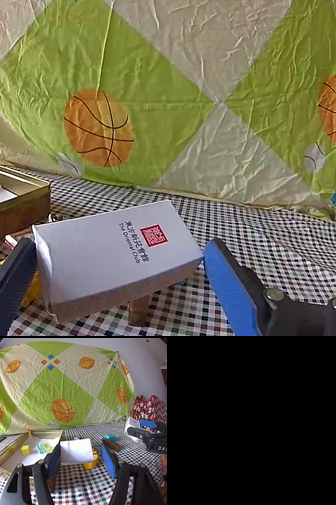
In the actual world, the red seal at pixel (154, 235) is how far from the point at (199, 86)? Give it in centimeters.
41.4
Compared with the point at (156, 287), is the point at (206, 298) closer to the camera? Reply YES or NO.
NO.
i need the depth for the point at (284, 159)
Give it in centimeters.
50.7
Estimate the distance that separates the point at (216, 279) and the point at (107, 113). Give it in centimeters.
44.0
